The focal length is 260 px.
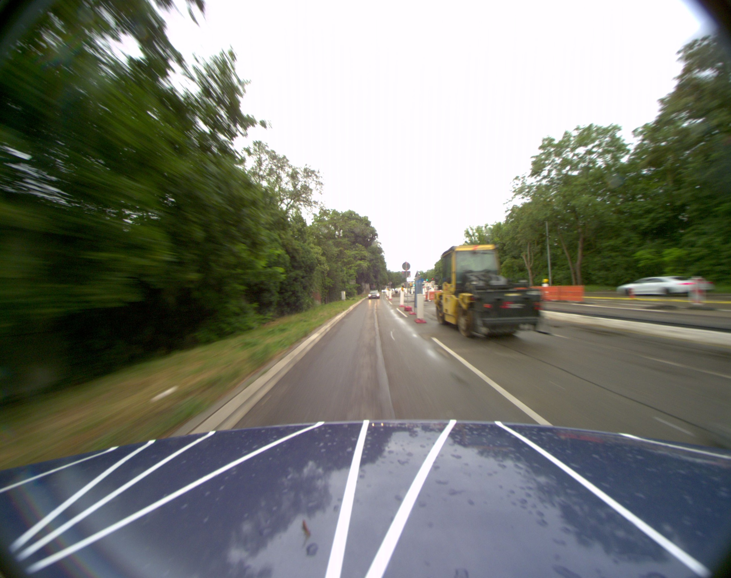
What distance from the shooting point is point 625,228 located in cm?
2603

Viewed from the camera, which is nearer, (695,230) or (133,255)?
(133,255)

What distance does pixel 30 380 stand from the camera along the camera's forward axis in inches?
217

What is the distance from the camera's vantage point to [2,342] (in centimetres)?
527

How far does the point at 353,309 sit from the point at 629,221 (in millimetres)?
27765

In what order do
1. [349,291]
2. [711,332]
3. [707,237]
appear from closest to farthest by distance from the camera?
[711,332] → [707,237] → [349,291]

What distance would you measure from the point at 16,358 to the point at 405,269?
52.6ft

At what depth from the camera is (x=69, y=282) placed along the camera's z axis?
338cm

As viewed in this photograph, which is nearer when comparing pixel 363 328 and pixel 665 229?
pixel 363 328

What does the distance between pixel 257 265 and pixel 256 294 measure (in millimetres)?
3908

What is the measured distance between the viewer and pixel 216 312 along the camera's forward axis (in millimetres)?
10109

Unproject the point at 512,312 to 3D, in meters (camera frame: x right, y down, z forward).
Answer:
(3.62, 0.52, 6.40)

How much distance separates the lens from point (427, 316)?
14374mm

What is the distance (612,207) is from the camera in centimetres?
2709

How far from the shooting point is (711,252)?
18.8m

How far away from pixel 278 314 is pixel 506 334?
1330 centimetres

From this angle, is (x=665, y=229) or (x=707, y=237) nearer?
(x=707, y=237)

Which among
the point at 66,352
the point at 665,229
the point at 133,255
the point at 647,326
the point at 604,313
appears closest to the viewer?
the point at 133,255

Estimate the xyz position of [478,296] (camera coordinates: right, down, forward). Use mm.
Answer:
(3019, 123, 6953)

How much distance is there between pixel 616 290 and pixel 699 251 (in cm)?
667

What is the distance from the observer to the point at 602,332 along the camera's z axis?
8349 mm

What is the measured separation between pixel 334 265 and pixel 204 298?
22.1 meters

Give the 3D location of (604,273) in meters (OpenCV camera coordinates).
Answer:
(24.11, -1.84, 26.07)
